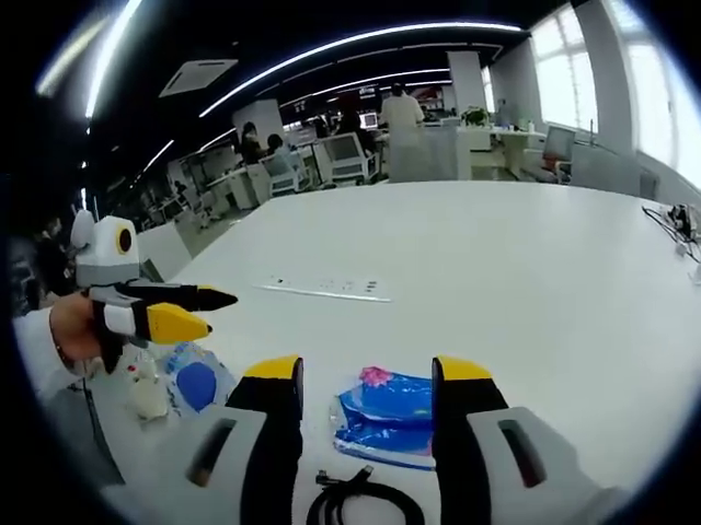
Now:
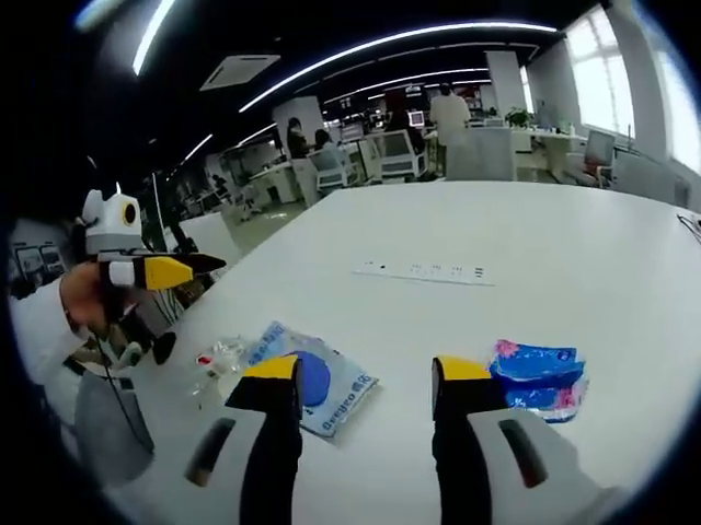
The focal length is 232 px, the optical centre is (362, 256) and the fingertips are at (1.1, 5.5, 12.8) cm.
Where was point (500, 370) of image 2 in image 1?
[357, 403]
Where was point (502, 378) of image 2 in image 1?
[354, 413]
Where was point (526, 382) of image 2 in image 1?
[380, 421]
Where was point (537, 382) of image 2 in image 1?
[391, 423]
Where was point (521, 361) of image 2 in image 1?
[389, 394]
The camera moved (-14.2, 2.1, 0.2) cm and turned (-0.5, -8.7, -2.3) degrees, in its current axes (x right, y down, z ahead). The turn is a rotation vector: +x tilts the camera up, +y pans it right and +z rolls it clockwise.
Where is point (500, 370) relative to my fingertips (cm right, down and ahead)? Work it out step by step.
In image 1: (357, 403)
Lens distortion: too large to triangulate
Depth by eye ≈ 20.5 cm
Right of the camera ≈ 15.6 cm
Down from the camera ≈ 13.0 cm
Offset = (right, down, depth) - fingertips = (15.6, 13.0, 20.5) - (1.1, 5.5, 12.8) = (14.5, 7.5, 7.7) cm
If I closed now, would that point be between the fingertips? no
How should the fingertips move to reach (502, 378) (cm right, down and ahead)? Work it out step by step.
In image 1: (354, 413)
Lens distortion: too large to triangulate
Depth by eye ≈ 19.8 cm
Right of the camera ≈ 15.7 cm
Down from the camera ≈ 13.9 cm
Offset = (right, down, depth) - fingertips = (15.7, 13.9, 19.8) - (1.1, 5.5, 12.8) = (14.6, 8.4, 7.0) cm
If I closed now, would that point be between the fingertips? no
